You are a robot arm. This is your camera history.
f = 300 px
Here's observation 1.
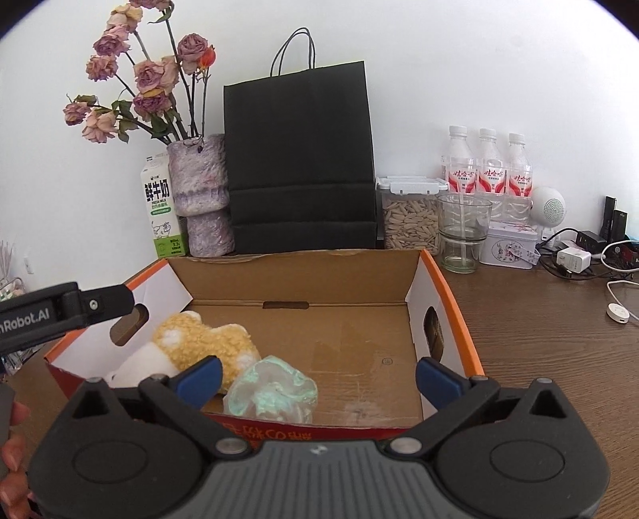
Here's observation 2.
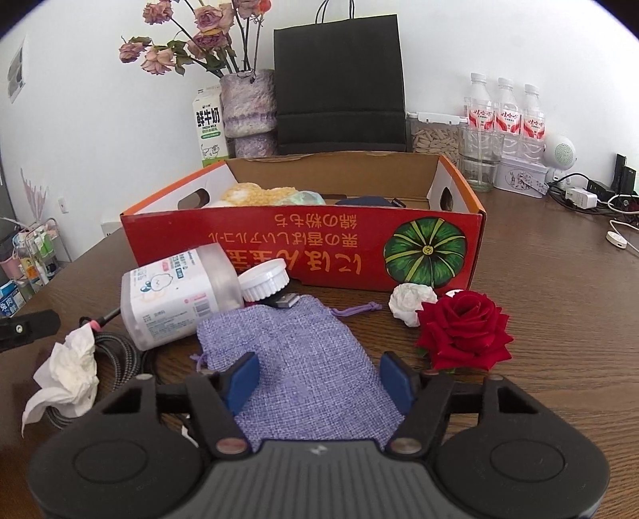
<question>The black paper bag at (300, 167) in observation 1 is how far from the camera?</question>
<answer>The camera is 44.9 cm from the black paper bag at (300, 167) in observation 1.</answer>
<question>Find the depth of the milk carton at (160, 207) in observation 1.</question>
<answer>I'd estimate 54.6 cm.</answer>
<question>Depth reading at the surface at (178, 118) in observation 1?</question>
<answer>Around 40.9 cm.</answer>
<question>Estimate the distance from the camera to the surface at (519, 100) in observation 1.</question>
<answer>Roughly 39.0 cm from the viewpoint.</answer>
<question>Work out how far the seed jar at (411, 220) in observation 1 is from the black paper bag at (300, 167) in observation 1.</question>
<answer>My estimate is 19.7 cm.</answer>
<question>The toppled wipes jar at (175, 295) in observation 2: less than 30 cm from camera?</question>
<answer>yes</answer>
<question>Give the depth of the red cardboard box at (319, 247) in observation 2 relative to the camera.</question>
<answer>Depth: 21.4 cm.</answer>
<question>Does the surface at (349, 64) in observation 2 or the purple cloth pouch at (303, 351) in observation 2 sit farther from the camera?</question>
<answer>It's the surface at (349, 64) in observation 2.</answer>
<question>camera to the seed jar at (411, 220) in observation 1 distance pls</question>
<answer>It's roughly 45.2 cm from the lens.</answer>
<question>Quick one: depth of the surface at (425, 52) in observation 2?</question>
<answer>44.4 cm, roughly.</answer>
